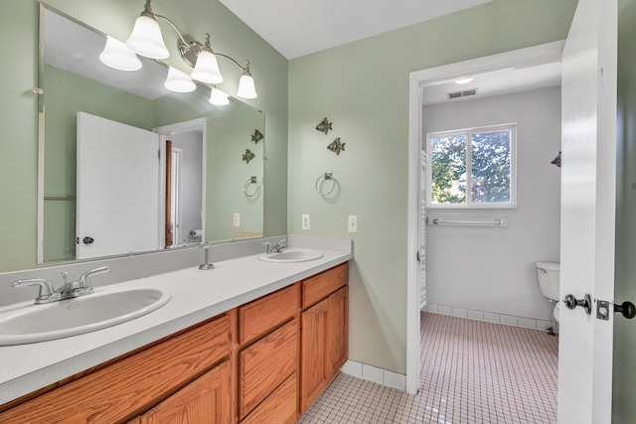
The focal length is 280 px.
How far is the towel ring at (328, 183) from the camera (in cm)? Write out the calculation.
Endpoints: (327, 171), (327, 199)
True size ≈ 21.1 cm
Size in the image = 199 - 171 = 28 px
Distance from the camera = focal length * true size / size in the image = 280 * 21.1 / 28 = 211.0 cm
